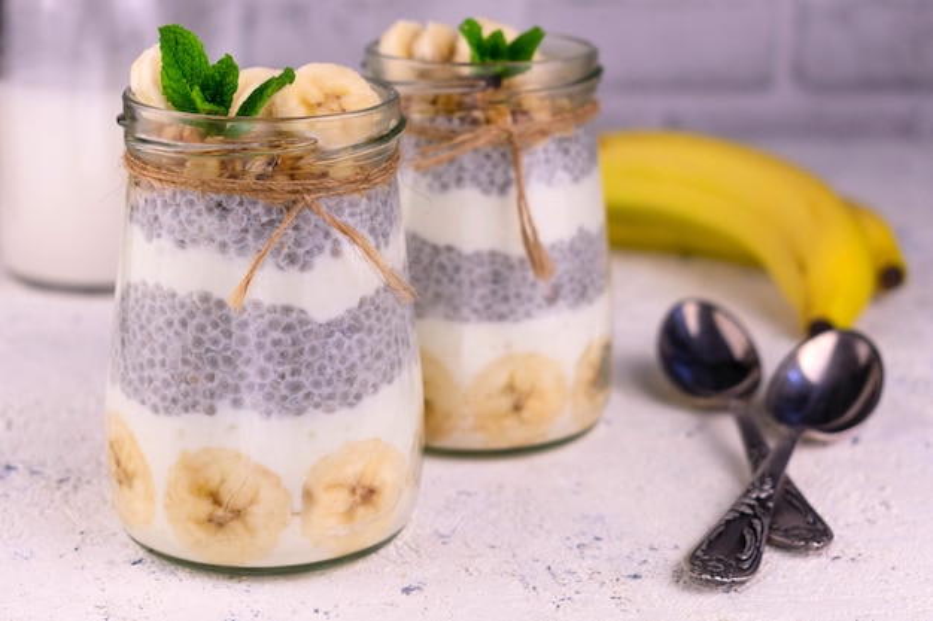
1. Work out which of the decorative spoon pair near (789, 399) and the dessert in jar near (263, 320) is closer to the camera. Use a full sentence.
Out of the decorative spoon pair near (789, 399) and the dessert in jar near (263, 320), closest to the camera is the dessert in jar.
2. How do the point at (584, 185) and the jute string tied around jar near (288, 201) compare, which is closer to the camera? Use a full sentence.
In this photo, of the point at (584, 185) and the jute string tied around jar near (288, 201), the one closer to the camera is the jute string tied around jar near (288, 201).
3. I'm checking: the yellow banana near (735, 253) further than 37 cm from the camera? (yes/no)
yes
